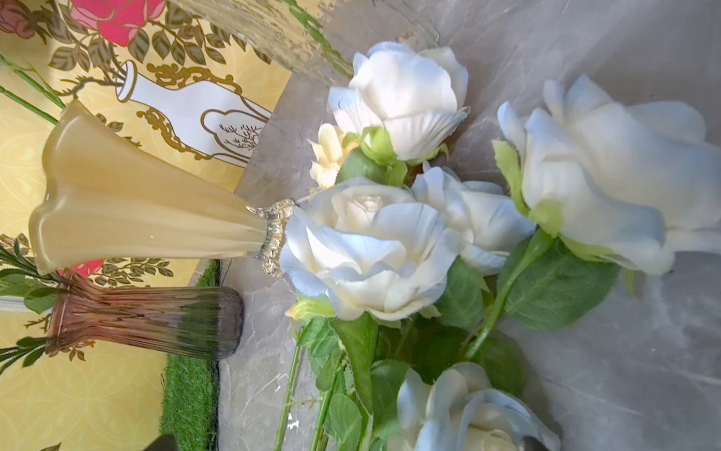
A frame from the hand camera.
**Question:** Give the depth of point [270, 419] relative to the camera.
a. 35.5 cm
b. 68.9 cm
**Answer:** a

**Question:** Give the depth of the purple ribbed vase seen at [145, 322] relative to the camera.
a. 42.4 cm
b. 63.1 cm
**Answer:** a

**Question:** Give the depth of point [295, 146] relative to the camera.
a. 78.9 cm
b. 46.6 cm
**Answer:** b

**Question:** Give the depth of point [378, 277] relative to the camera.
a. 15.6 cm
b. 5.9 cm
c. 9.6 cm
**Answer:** a

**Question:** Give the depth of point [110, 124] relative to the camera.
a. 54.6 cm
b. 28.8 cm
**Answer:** a

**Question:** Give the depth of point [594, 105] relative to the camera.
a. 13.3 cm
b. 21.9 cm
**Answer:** a

